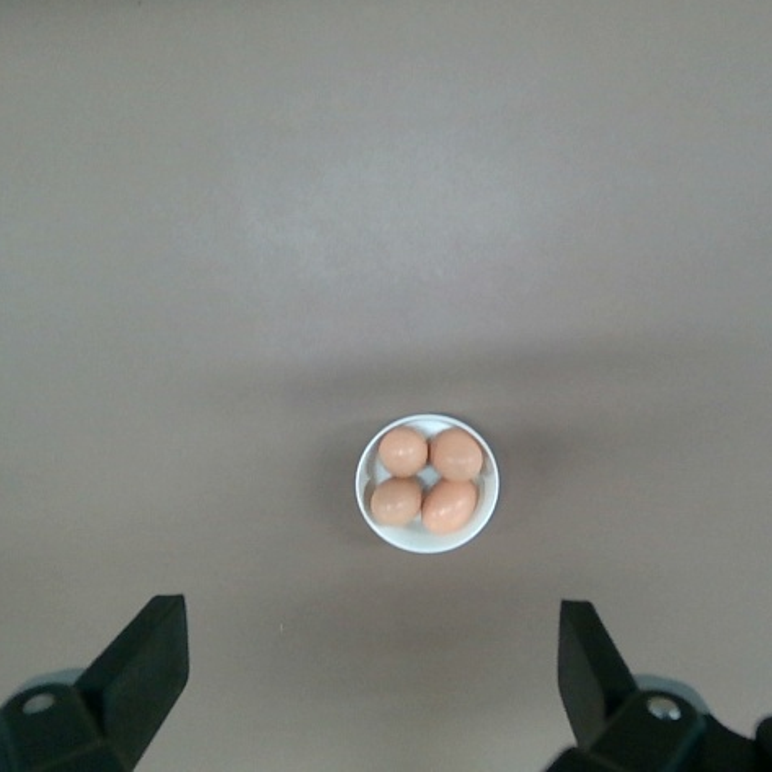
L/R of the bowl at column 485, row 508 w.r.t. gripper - right
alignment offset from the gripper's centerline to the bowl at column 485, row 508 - right 70 mm, down 90 mm
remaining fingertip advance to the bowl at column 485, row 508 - 364 mm
